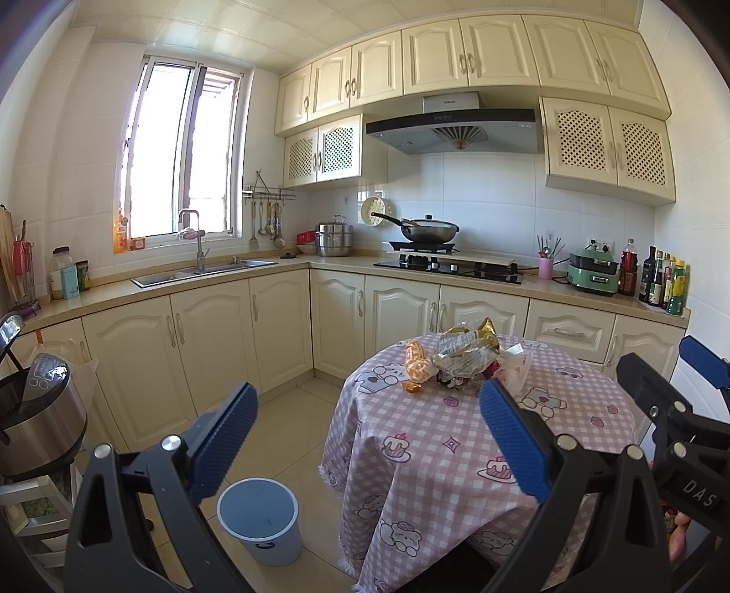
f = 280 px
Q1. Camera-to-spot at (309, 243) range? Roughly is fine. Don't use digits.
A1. seven feet

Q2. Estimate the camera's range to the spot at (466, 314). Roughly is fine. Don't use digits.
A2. four feet

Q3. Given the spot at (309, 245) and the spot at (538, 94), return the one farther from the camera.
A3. the spot at (309, 245)

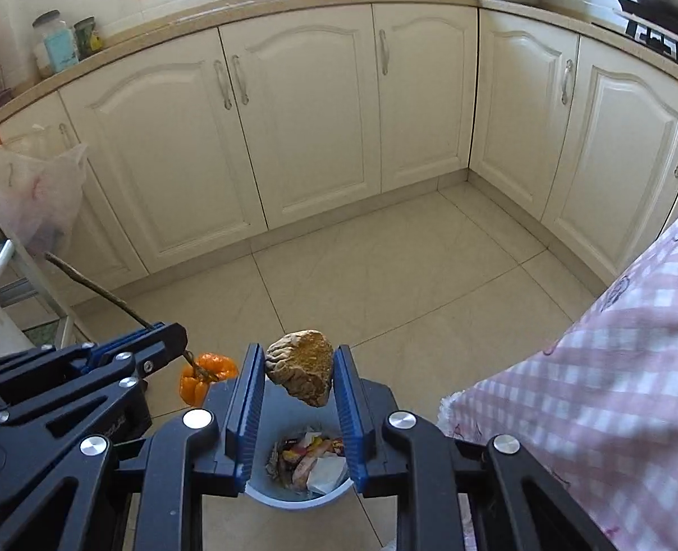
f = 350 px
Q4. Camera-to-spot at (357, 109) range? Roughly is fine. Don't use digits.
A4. three feet

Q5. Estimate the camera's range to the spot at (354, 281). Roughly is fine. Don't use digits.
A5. four feet

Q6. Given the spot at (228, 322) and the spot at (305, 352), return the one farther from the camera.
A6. the spot at (228, 322)

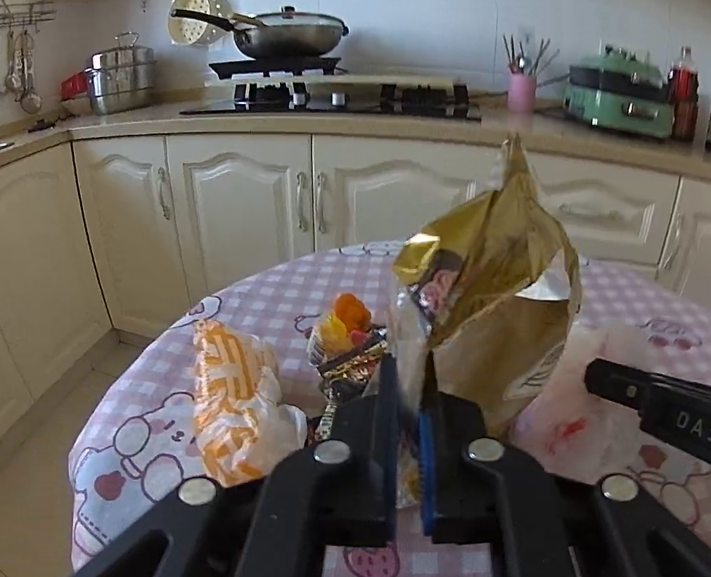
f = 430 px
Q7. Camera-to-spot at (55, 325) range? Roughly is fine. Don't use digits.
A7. four feet

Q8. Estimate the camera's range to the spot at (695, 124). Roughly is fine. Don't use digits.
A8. three feet

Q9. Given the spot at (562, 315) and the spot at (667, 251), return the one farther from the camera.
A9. the spot at (667, 251)

